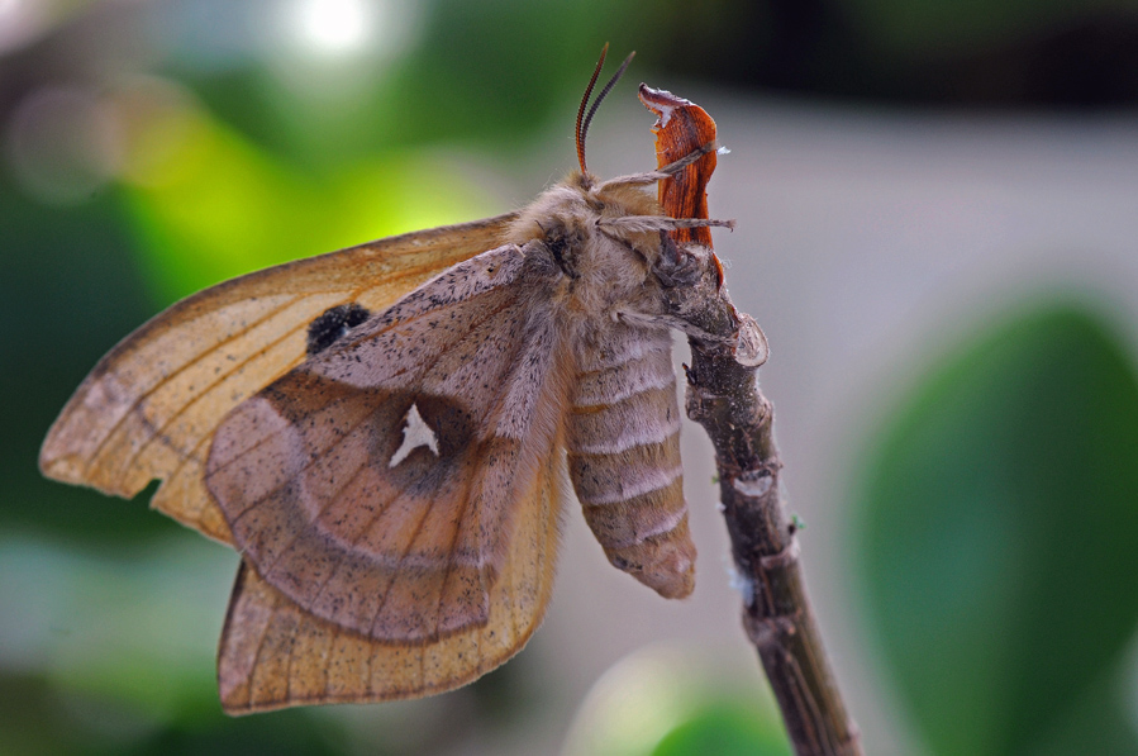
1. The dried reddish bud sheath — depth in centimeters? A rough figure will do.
7 centimeters
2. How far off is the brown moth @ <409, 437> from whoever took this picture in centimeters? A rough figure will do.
8 centimeters
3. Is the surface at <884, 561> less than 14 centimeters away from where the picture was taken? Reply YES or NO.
YES
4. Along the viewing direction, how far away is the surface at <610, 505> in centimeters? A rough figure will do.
8 centimeters
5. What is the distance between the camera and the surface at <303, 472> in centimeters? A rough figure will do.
8 centimeters
